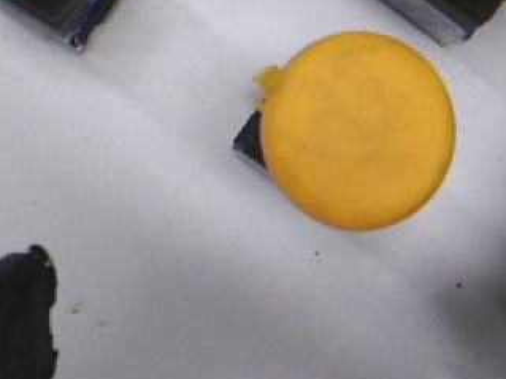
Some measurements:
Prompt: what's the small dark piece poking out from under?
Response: the round cap-like thing

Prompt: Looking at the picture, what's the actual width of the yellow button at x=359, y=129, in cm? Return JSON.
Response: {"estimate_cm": 3.8}

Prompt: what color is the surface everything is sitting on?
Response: it's a whitish grey.

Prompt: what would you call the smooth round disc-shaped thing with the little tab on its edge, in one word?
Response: cap

